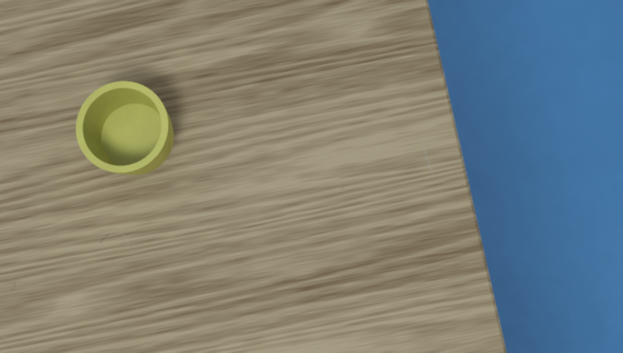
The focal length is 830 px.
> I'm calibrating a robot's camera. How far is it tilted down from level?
~82 degrees
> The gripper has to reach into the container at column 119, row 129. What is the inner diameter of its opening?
~1.9 in
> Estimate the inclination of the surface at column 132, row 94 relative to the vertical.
~5 degrees
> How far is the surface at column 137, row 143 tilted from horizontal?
~0 degrees
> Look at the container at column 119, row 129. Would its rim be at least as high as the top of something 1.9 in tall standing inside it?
no
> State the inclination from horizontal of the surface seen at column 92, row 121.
~84 degrees
